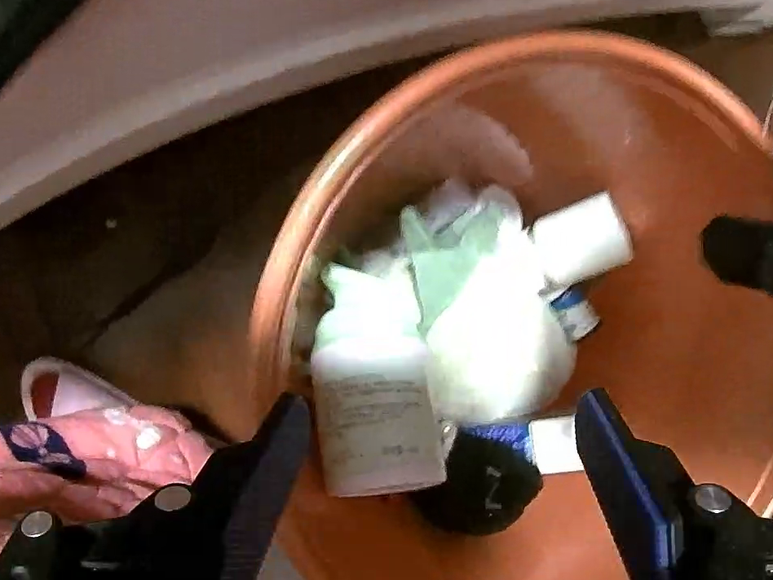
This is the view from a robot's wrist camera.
1. Is the white bottle's width under 2 cm? Answer yes or no.
No.
2. Compute the norm of the vector from the green cap at <371, 303> to the orange waste bin at <673, 387>. Answer in centimeters.
About 18.3 cm.
3. Tell me the distance from the camera to the orange waste bin. Answer in centimeters.
About 26.7 cm.
4. Need the farther of the black cap at <483, 491> and the white bottle from the camera.
The white bottle.
